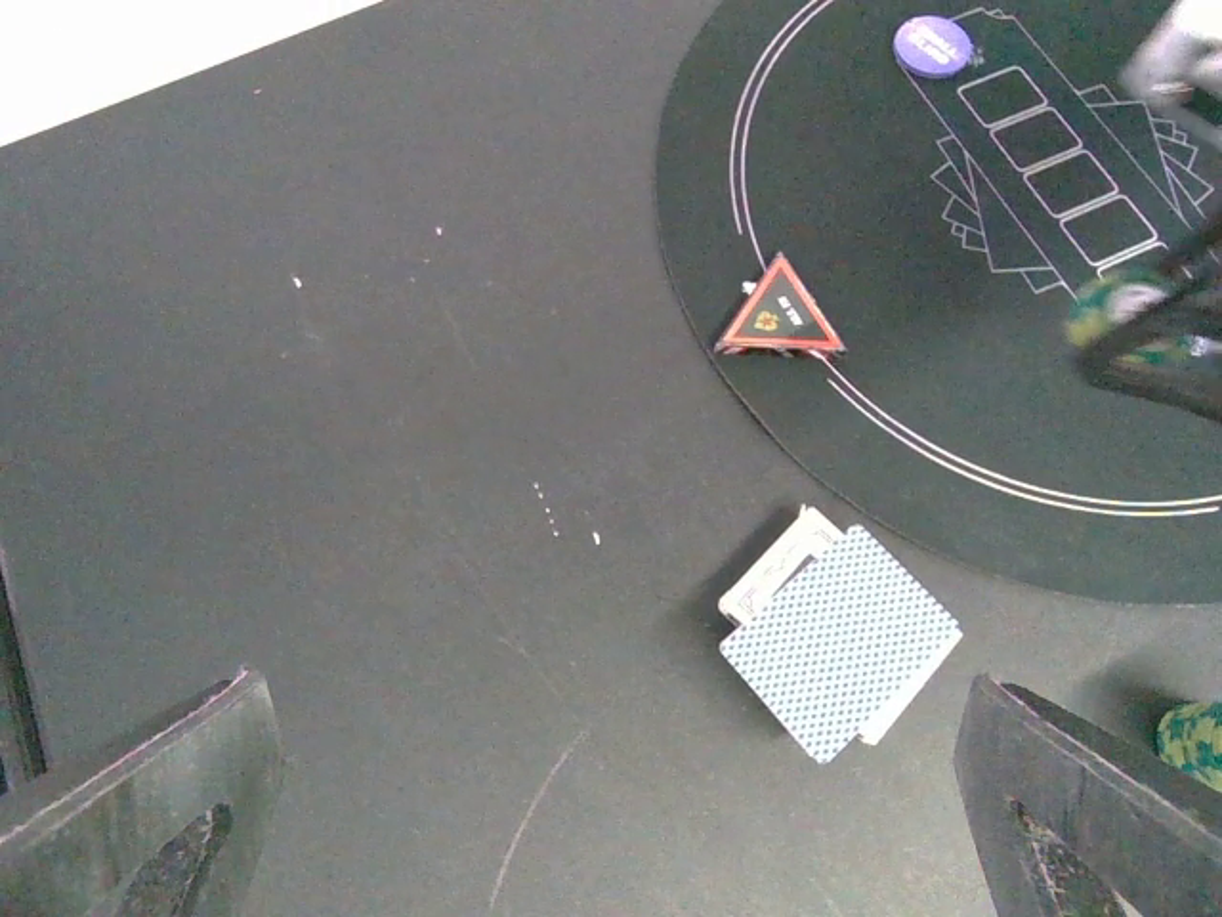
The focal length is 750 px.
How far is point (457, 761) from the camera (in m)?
0.341
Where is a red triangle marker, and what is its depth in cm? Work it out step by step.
Position in the image: (778, 319)
Opposite edges: (747, 301), (824, 354)
Size in the image = √((824 - 747)² + (354 - 301)²) = 93 px
Actual size ≈ 4.9 cm
Distance = focal length · actual size / size in the image = 750 · 4.9 / 93 = 39.5 cm
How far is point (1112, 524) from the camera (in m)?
0.369
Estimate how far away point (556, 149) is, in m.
0.448
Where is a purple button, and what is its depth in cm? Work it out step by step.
Position in the image: (930, 42)
Opposite edges: (894, 46), (972, 46)
Size in the image = 972 - 894 = 78 px
Actual size ≈ 4.9 cm
Distance = focal length · actual size / size in the image = 750 · 4.9 / 78 = 47.1 cm
